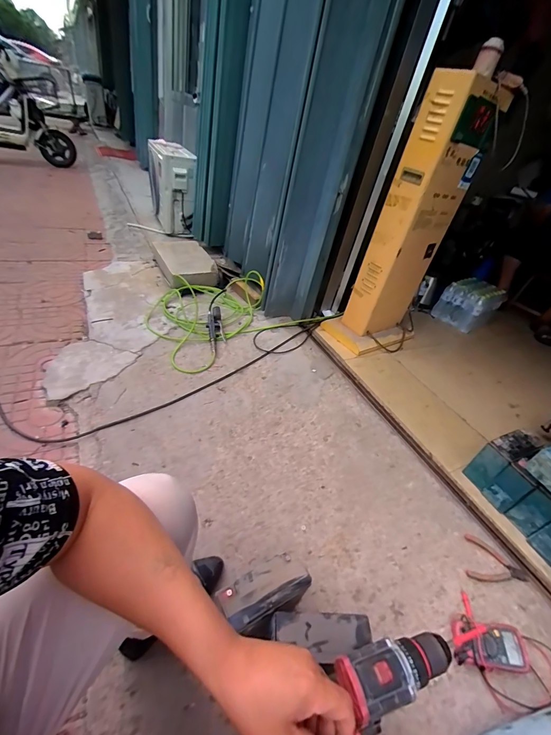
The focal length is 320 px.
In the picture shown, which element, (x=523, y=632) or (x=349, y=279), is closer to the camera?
(x=523, y=632)

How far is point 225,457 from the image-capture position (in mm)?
1024

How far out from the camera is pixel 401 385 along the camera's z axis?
135.4 centimetres

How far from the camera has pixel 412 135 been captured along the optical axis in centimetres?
115.0

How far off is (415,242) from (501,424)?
0.82 m

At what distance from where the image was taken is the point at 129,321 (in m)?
1.54

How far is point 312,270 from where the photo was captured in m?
1.48

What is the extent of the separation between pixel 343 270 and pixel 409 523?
46.31 inches

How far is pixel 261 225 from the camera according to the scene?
1.76 meters

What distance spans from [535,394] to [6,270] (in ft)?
9.42

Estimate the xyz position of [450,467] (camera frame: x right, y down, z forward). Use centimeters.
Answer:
(58.8, 33.6, 107.5)

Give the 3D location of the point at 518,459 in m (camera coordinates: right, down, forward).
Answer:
(0.683, 0.259, 0.898)

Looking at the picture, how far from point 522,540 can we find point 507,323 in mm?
1868

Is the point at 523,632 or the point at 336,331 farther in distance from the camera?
the point at 336,331

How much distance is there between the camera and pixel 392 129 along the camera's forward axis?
1.28 meters

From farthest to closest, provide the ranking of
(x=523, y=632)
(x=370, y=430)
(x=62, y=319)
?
(x=62, y=319) > (x=370, y=430) > (x=523, y=632)

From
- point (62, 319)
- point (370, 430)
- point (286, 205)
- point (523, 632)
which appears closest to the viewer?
point (523, 632)

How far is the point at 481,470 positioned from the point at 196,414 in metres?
0.95

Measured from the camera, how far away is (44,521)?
0.831 feet

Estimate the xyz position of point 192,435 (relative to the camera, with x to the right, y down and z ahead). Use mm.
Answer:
(-278, 227, 1067)

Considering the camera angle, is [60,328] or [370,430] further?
[60,328]

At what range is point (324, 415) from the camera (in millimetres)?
1188

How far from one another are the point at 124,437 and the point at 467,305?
1958mm
